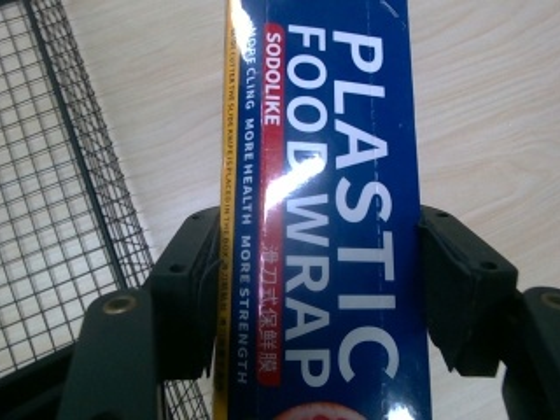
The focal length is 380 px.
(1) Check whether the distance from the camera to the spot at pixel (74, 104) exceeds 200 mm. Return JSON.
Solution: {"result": true}
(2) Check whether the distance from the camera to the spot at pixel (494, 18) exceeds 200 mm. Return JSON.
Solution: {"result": true}
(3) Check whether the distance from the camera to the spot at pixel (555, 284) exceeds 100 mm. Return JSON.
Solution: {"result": true}
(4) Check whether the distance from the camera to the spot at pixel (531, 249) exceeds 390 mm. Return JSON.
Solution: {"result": false}
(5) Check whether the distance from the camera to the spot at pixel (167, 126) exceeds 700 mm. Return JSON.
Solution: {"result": false}
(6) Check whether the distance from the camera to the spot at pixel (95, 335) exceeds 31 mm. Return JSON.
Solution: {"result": true}
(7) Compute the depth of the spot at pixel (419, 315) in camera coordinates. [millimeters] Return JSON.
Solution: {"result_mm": 87}
